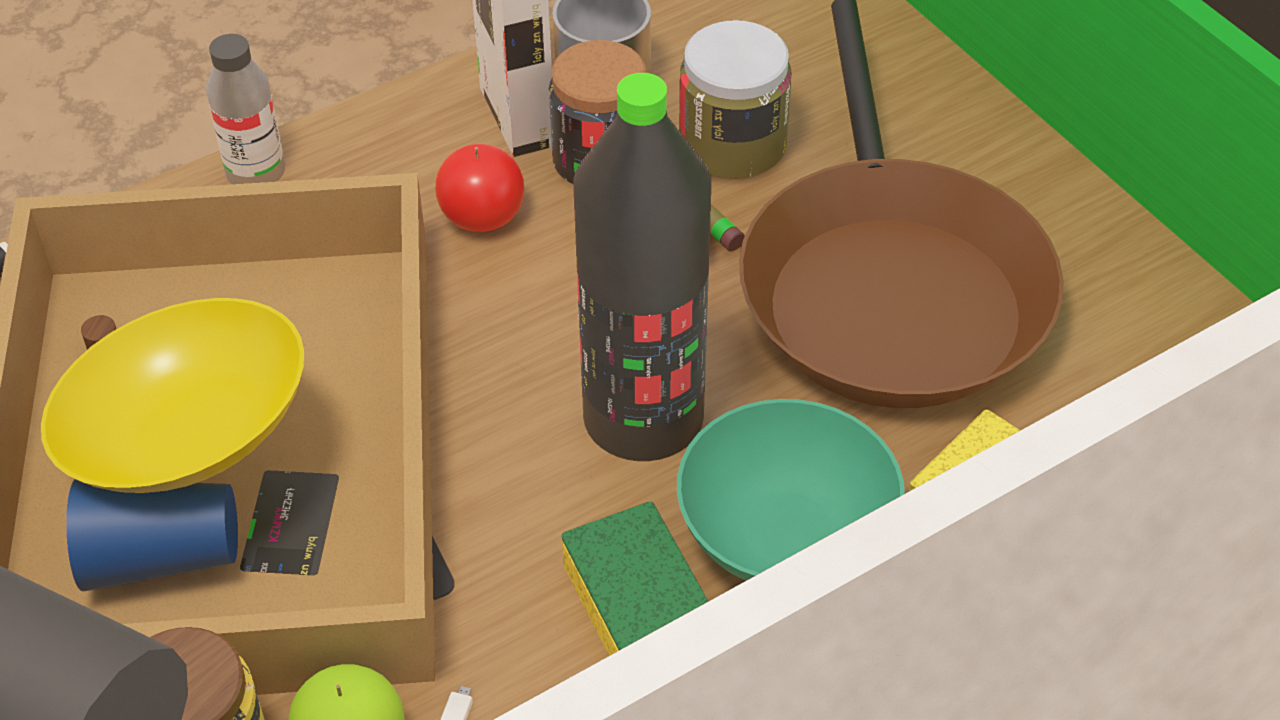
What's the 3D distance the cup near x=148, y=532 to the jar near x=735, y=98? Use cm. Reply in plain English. I get 56 cm.
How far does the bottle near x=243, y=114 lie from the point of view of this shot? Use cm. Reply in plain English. That's 149 cm.
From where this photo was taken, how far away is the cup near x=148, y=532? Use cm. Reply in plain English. Depth: 125 cm.
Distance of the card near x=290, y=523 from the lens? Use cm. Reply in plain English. Its depth is about 133 cm.
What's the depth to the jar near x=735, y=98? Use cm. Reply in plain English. I'd say 149 cm.
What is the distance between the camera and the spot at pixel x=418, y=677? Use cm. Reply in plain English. Roughly 125 cm.
